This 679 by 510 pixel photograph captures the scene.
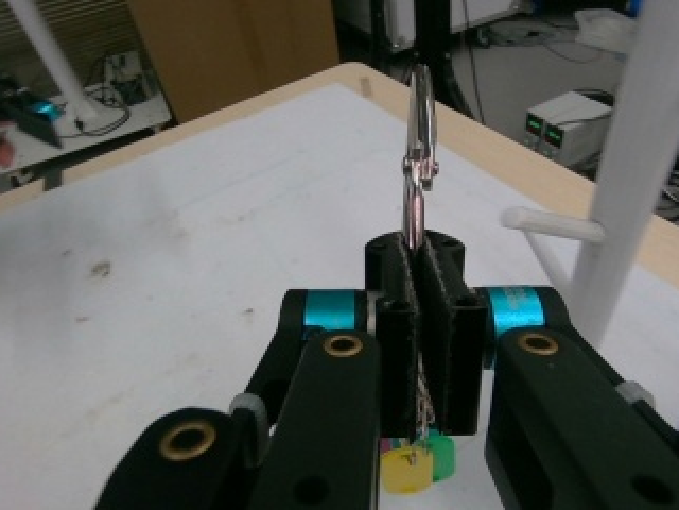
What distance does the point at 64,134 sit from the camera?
1965mm

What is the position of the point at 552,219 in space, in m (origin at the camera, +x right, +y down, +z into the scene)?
(0.068, -0.011, 0.143)

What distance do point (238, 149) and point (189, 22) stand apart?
1.479 metres

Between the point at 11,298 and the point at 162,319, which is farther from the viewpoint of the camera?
the point at 11,298

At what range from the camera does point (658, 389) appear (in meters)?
0.246

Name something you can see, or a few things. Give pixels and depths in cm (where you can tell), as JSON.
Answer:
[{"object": "short peg", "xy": [550, 224], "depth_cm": 14.2}, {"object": "tags", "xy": [419, 466]}, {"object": "metal ring", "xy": [419, 160]}]

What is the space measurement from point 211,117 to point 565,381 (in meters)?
0.638

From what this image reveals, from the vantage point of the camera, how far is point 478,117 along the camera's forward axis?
5.700ft

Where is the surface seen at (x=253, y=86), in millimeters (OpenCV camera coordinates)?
(-356, -704, 1940)

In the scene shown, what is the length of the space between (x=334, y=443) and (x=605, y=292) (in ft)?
0.532

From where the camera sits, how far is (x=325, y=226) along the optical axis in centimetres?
40.1

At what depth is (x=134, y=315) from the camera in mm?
360

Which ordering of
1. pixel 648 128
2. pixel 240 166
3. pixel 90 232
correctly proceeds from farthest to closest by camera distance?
pixel 240 166
pixel 90 232
pixel 648 128

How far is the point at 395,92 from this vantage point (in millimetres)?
608

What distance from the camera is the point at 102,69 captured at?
7.160 feet

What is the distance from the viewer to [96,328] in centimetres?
35.7

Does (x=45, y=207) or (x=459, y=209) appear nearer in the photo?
(x=459, y=209)

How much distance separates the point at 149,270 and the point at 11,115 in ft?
0.484
